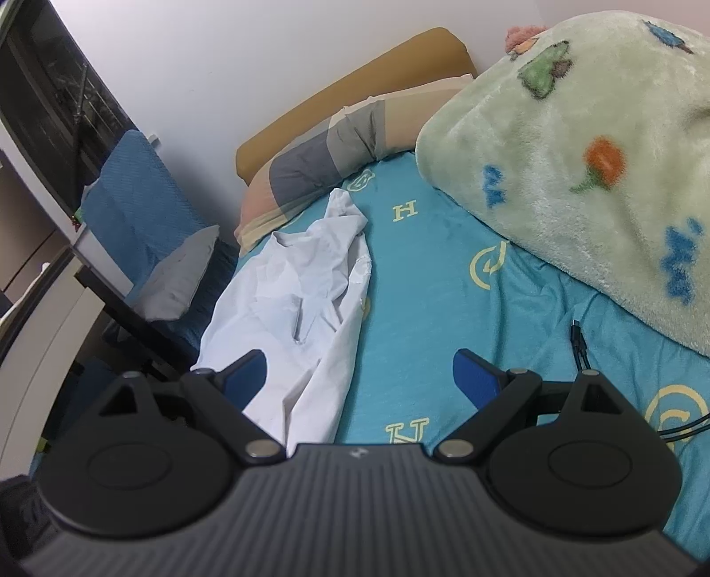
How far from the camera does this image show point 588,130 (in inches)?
8.52

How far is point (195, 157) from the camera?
1.148 m

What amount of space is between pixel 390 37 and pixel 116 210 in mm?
1306

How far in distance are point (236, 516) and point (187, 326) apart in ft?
3.360

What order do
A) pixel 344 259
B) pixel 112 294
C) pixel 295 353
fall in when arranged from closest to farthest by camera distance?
pixel 295 353 → pixel 344 259 → pixel 112 294

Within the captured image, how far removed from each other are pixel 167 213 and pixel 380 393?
3.650 ft

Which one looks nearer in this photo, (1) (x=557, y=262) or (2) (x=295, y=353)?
(1) (x=557, y=262)

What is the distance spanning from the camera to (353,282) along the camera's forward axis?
17.60 inches

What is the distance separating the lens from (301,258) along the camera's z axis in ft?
1.695

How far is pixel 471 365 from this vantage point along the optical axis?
11.4 cm

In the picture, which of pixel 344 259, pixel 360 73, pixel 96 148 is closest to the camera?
pixel 344 259

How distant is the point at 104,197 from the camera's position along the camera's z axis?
1116 millimetres

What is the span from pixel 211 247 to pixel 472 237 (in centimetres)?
87.8

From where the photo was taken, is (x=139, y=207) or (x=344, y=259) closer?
(x=344, y=259)

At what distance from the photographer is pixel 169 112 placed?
40.04 inches

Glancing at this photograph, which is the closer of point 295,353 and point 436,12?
point 295,353

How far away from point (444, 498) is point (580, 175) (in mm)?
291

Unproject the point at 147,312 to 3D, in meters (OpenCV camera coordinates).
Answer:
(-0.638, 0.103, 0.836)

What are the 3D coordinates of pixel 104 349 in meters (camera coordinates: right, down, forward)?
(-1.209, 0.336, 1.182)

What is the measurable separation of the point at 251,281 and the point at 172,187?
0.693m

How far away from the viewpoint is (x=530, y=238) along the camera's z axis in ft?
1.071

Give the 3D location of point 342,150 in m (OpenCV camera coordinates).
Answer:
(-0.042, -0.284, 0.701)

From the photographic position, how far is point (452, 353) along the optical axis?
309mm
